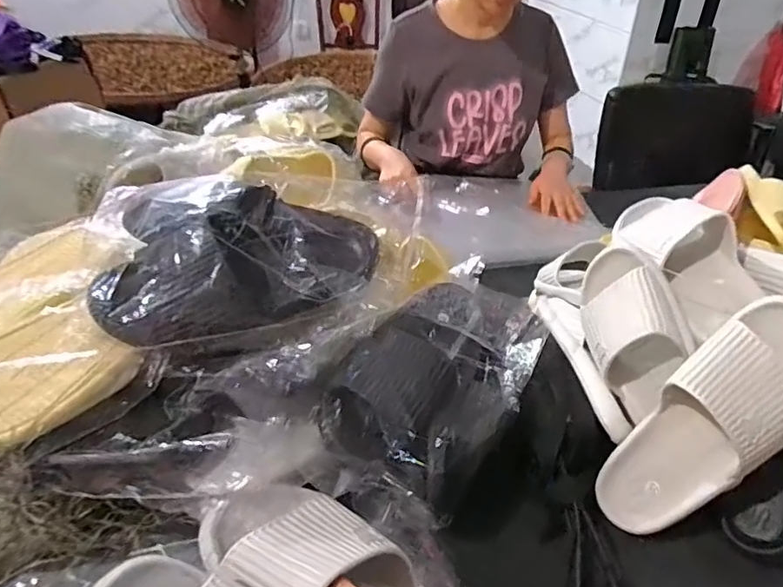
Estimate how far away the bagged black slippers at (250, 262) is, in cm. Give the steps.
Endpoints: (89, 288), (378, 241)
Physical span ~ 29.4 cm
Span in the image = sqrt((378 - 89)**2 + (288 - 241)**2) = 293 px
Focal length ~ 550 px
Depth = focal length * physical span / span in the image = 550 * 29.4 / 293 = 55.2 cm
